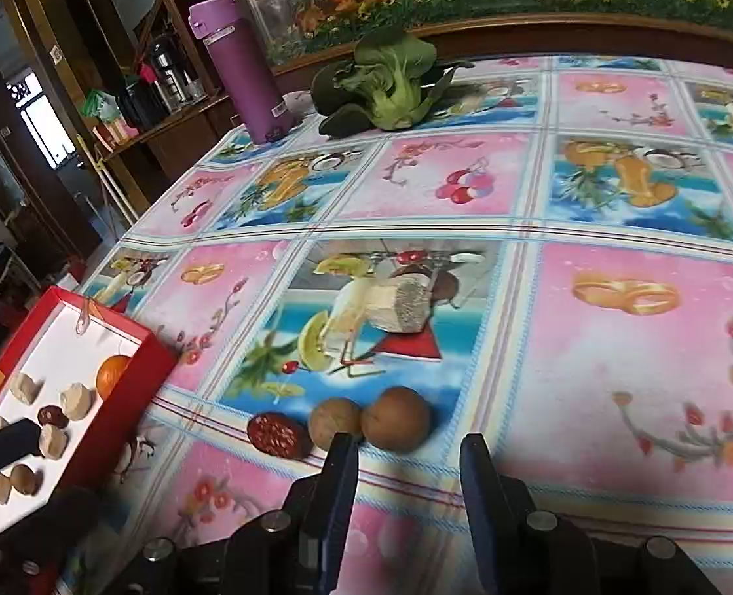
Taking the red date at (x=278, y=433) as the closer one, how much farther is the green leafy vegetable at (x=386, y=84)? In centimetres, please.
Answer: 17.8 centimetres
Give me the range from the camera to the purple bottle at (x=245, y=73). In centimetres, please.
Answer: 42.9 centimetres
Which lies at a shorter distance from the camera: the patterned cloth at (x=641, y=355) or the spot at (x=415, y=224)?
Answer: the patterned cloth at (x=641, y=355)
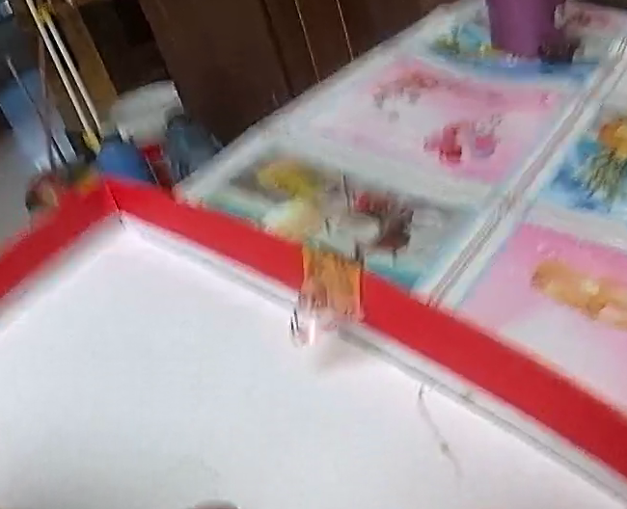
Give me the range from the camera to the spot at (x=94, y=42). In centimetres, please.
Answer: 182.2 centimetres
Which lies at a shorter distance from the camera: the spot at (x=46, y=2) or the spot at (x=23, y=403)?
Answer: the spot at (x=23, y=403)
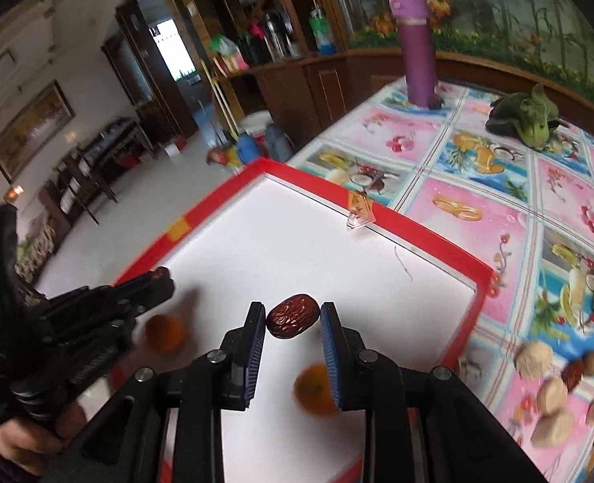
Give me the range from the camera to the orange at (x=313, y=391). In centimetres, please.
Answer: 11.2 centimetres
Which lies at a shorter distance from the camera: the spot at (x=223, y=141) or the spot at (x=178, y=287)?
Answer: the spot at (x=178, y=287)
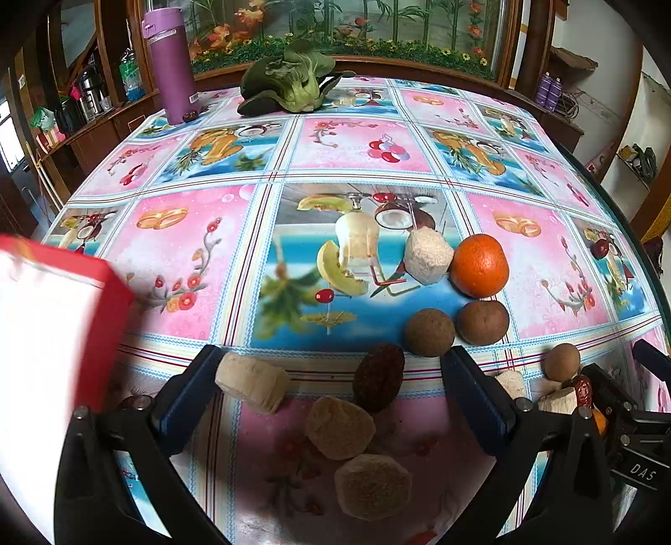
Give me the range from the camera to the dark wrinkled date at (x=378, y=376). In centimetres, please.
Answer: 9.2 centimetres
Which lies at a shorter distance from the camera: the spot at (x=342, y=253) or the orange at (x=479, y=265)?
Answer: the orange at (x=479, y=265)
